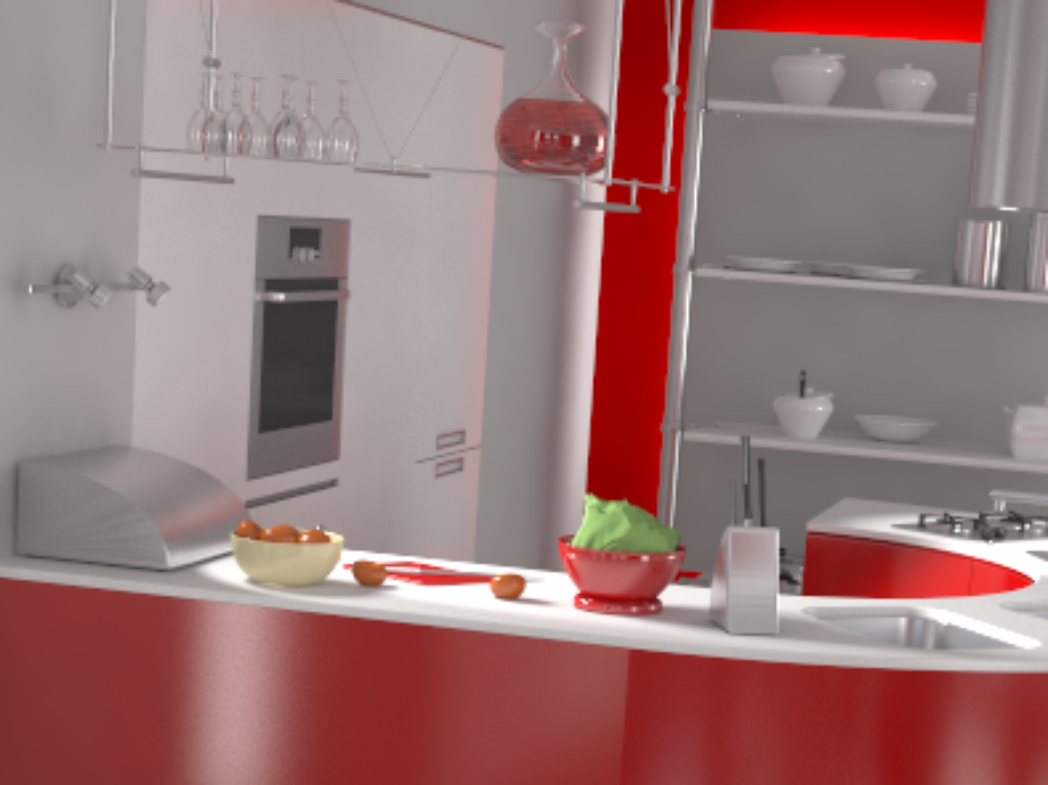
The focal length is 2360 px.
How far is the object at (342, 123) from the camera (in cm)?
418.8
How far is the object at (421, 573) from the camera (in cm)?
443.7
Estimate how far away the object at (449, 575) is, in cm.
444.1
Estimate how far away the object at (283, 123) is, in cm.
412.4
